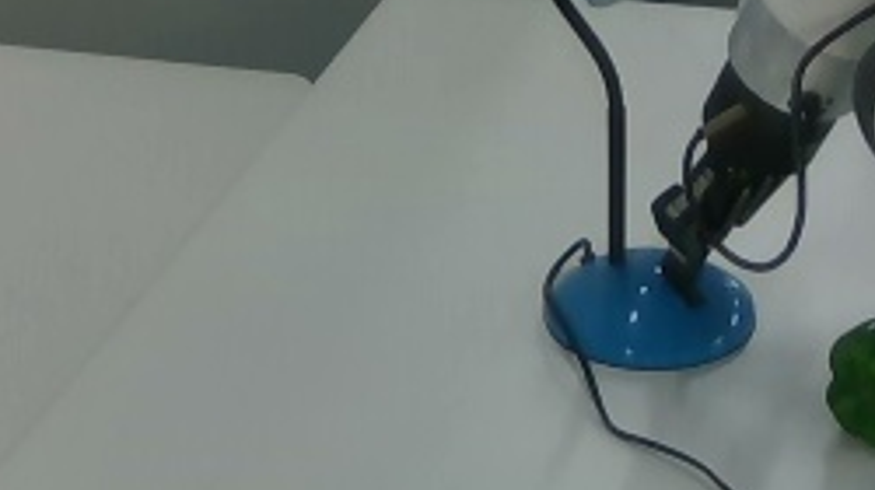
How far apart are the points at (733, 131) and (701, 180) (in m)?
0.043
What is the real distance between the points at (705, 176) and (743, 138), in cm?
4.1
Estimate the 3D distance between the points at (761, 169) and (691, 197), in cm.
4.6
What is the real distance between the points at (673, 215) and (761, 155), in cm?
6.4
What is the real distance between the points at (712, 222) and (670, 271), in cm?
5.8
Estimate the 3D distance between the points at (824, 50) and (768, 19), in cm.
3.6
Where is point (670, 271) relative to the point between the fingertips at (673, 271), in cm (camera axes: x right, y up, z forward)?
-0.4, -0.2, -1.6
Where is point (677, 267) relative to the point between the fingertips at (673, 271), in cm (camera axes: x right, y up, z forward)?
-0.1, -0.1, -2.3
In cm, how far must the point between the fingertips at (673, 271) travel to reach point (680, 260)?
2.8
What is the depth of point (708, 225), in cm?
132.9
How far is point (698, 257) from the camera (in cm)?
136.0
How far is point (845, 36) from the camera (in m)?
1.174
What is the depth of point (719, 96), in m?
1.255
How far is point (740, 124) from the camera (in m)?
1.247
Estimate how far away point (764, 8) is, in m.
1.193
